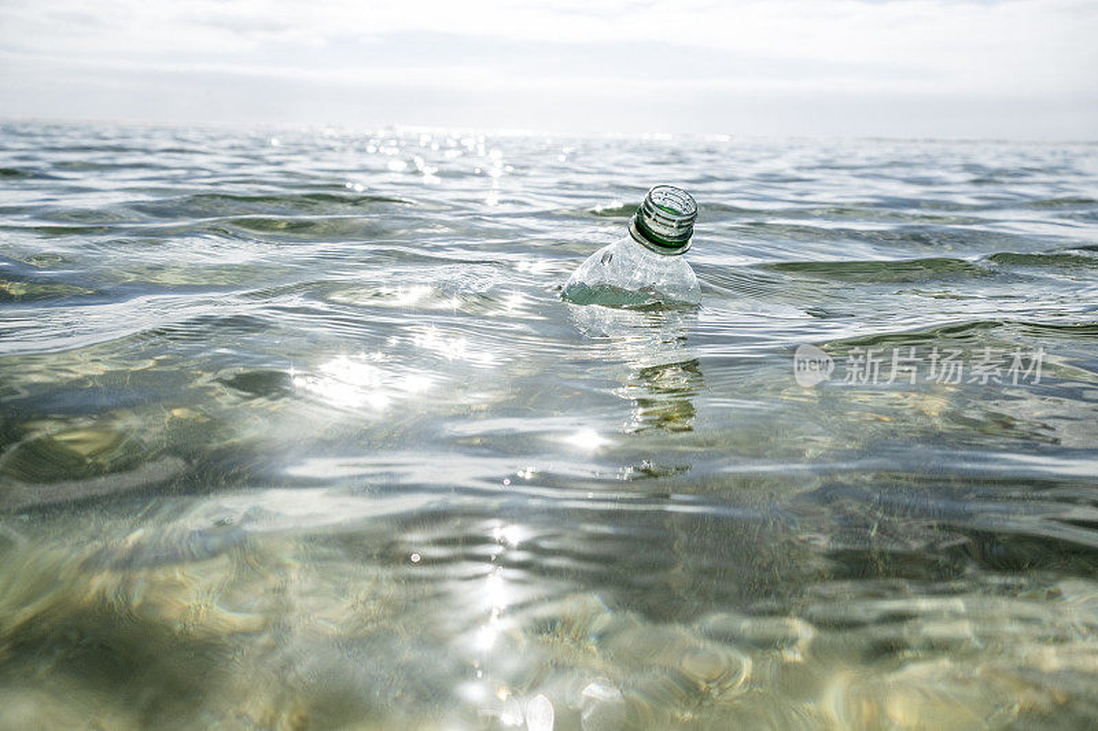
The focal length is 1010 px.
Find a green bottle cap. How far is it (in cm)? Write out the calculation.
Position in the image: (664, 220)
Endpoints: (652, 250), (678, 188)
Size in pixels = √((678 − 652)² + (250 − 188)²) = 67 px
True size ≈ 3.1 cm
Distance = focal length × true size / size in pixels = 1010 × 3.1 / 67 = 46.7 cm
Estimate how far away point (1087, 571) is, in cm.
28.0
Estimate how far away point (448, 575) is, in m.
0.28
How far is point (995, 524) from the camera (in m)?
0.30
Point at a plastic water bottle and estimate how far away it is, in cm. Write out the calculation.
Position in the image: (644, 258)
Endpoints: (577, 303), (696, 209)
Size in pixels = √((696 − 577)² + (303 − 209)²) = 152 px
True size ≈ 8.1 cm
Distance = focal length × true size / size in pixels = 1010 × 8.1 / 152 = 53.8 cm
